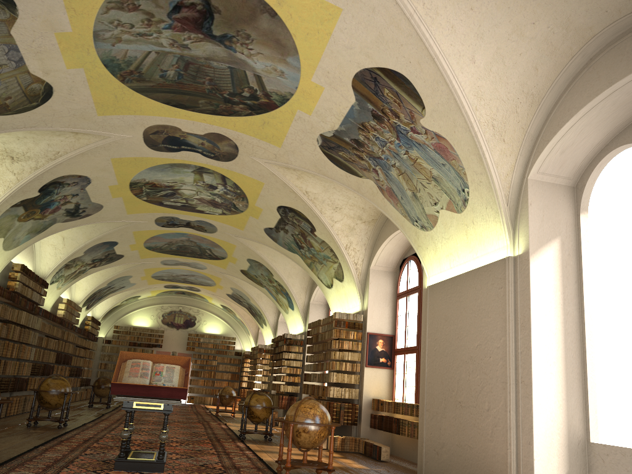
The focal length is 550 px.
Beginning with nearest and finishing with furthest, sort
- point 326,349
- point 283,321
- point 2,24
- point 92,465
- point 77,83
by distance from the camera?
point 2,24
point 92,465
point 77,83
point 326,349
point 283,321

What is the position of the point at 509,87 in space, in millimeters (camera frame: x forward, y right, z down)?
(8521, 3013, -2491)

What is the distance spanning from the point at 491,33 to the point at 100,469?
9130mm

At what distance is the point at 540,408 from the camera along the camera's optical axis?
323 inches

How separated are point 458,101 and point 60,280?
797 inches

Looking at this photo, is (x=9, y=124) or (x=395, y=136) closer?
(x=395, y=136)

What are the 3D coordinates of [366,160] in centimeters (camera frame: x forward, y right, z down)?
(1182, 109, -190)

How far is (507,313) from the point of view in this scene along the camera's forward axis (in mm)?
8960

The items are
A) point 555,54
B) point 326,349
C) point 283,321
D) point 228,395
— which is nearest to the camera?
point 555,54

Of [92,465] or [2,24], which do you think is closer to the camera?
[2,24]

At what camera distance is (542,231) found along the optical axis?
893cm

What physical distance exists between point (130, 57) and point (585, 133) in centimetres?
815

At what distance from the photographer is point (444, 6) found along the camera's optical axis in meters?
7.68

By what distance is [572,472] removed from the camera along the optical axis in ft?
26.5

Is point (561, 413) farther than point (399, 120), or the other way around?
point (399, 120)

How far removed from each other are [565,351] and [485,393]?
1.53 metres

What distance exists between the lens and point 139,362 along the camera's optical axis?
960 centimetres

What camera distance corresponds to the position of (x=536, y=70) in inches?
326

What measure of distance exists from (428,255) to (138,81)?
23.4ft

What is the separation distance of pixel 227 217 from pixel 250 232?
118cm

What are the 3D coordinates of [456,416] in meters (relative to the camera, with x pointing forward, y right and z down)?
(10.14, 2.60, 3.13)

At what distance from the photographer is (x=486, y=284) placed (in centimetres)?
975

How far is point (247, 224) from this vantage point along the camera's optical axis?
65.1ft
